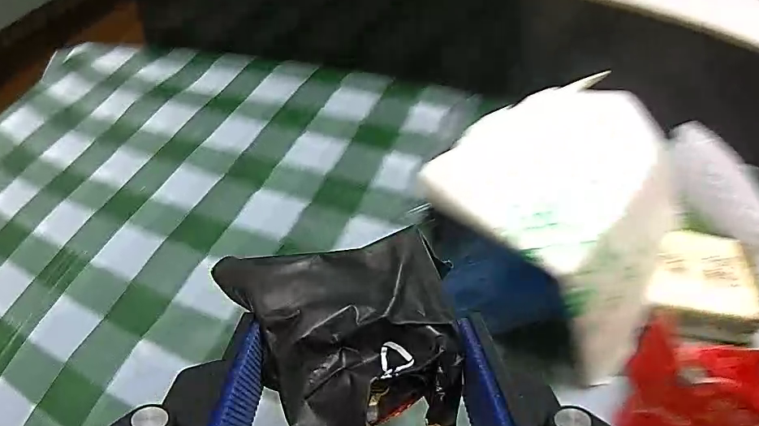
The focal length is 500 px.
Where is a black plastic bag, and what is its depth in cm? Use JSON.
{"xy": [361, 338], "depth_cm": 10.7}
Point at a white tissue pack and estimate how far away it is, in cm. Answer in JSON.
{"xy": [564, 174], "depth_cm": 17.8}
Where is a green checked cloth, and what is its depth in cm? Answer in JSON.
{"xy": [40, 294], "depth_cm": 22.6}
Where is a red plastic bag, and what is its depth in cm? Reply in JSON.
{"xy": [690, 393], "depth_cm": 14.2}
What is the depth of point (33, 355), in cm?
19.9
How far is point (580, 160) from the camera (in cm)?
18.0
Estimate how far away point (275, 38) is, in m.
0.391
